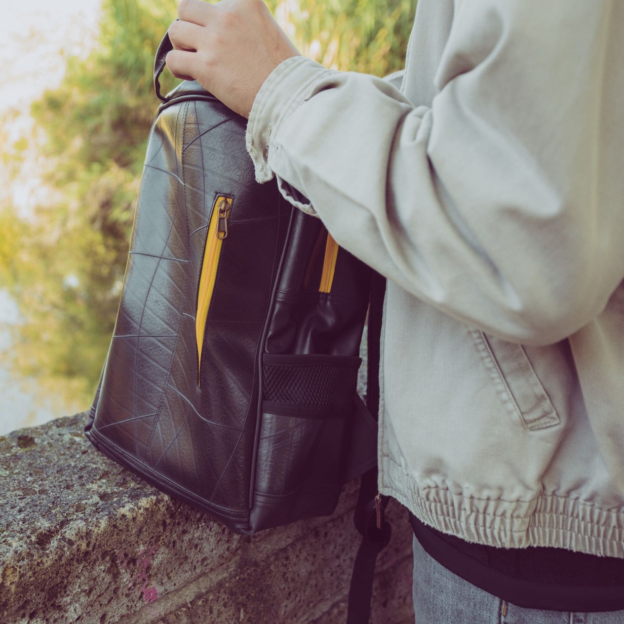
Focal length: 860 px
Operator: What margin of depth does the mesh side pocket at 308,383 have over the jacket cuff at 278,107?
A) 63 mm B) 107 mm
Robot: B) 107 mm
Operator: What margin of depth does the yellow zipper at 210,266 have over the point at 402,119?
A) 372 mm B) 129 mm C) 219 mm
Robot: B) 129 mm
Operator: What margin of depth does the point at 264,129 have over the point at 532,42?
A) 58 mm B) 88 mm C) 38 mm D) 133 mm
Robot: D) 133 mm
